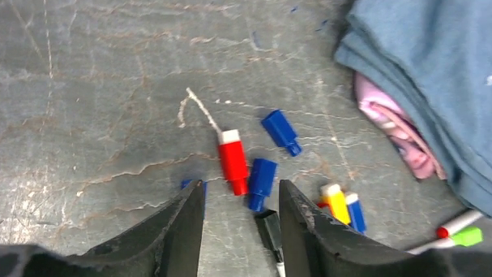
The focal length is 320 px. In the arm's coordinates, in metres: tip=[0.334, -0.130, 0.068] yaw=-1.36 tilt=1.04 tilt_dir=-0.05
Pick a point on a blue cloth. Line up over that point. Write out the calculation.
Blue cloth: pixel (423, 35)
Where the gripper would land: (206, 186)
Gap right in the picture ≈ 0.154 m
Gap up in the picture ≈ 0.110 m
Picture right, in the arm's axes = (cos(yaw), sin(yaw)) = (cos(-1.36), sin(-1.36)) = (0.209, -0.978)
Picture up, in the arm's axes = (-sin(yaw), cos(yaw)) = (0.978, 0.209)
Move = gap right · picture right + gap up · picture up = 0.154 · (0.209, -0.978) + 0.110 · (0.978, 0.209) = (0.140, -0.128) m
New position = tip + move = (0.334, -0.130) + (0.140, -0.128) = (0.474, -0.258) m
Distance to move = √(0.140² + (-0.128)²) = 0.190 m
Lined up to begin with (within 0.02 m)? 0.190 ≥ 0.02, so no
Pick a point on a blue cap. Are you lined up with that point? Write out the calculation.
Blue cap: pixel (277, 126)
Where the gripper would land: (206, 186)
Gap right in the picture ≈ 0.045 m
Gap up in the picture ≈ 0.038 m
Picture right, in the arm's axes = (cos(yaw), sin(yaw)) = (cos(-1.36), sin(-1.36)) = (0.209, -0.978)
Picture up, in the arm's axes = (-sin(yaw), cos(yaw)) = (0.978, 0.209)
Move = gap right · picture right + gap up · picture up = 0.045 · (0.209, -0.978) + 0.038 · (0.978, 0.209) = (0.047, -0.036) m
New position = tip + move = (0.334, -0.130) + (0.047, -0.036) = (0.381, -0.166) m
Distance to move = √(0.047² + (-0.036)²) = 0.059 m
Lined up (within 0.02 m)? 0.059 ≥ 0.02, so no
